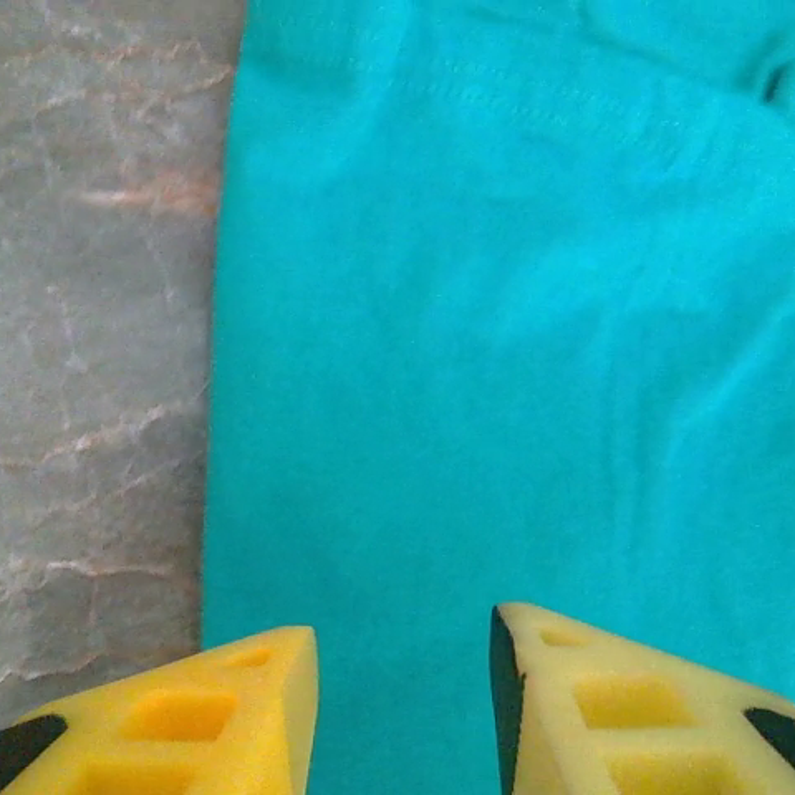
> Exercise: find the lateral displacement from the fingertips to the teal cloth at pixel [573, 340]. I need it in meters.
0.045 m to the right.
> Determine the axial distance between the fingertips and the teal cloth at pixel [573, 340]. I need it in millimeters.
93 mm.
